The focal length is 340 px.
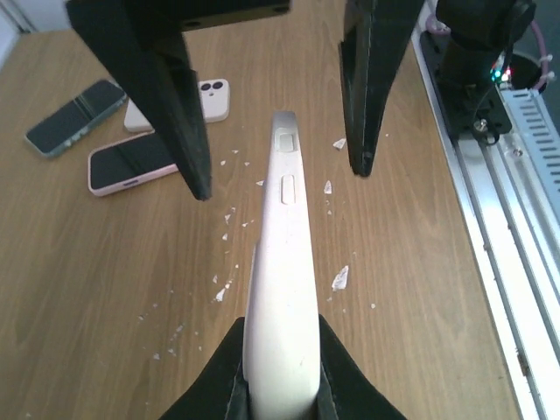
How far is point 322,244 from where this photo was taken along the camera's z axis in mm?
370

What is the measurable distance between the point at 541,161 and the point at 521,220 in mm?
84

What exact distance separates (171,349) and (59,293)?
15.2cm

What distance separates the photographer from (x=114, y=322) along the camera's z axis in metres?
0.36

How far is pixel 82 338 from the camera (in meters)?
0.35

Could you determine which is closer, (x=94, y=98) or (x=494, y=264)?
(x=494, y=264)

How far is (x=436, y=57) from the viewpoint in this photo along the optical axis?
0.47m

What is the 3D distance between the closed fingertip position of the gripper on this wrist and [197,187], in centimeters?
7.1

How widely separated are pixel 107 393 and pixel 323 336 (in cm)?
33.7

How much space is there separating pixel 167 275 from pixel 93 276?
0.291 feet

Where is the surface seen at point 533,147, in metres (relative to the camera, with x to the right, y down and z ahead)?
(0.295, -0.077, 0.393)

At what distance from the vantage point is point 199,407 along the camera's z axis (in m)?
0.05

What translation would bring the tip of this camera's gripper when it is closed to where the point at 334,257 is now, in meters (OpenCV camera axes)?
(0.058, 0.012, 0.265)

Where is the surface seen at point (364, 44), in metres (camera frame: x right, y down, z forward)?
(0.028, -0.055, 0.111)

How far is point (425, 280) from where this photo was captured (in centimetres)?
33.8

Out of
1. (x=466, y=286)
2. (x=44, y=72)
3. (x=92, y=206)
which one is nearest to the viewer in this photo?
(x=466, y=286)

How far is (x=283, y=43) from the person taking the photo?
541 mm

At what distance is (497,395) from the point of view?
0.28 metres

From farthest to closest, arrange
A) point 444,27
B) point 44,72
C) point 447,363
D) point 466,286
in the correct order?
point 44,72
point 444,27
point 466,286
point 447,363

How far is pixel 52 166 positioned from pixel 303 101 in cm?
36.0

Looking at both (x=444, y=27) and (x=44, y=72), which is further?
(x=44, y=72)

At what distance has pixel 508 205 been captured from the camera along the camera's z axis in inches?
14.40

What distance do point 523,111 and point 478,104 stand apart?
0.198 ft

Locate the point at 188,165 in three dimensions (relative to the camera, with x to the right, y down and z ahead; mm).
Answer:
(-35, -18, 133)

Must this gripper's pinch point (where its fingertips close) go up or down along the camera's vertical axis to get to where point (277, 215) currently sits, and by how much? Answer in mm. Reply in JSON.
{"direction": "up", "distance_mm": 34}

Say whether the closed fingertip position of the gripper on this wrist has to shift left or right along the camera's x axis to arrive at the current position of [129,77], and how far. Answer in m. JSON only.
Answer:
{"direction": "left", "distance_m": 0.050}

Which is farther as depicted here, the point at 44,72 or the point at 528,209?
the point at 44,72
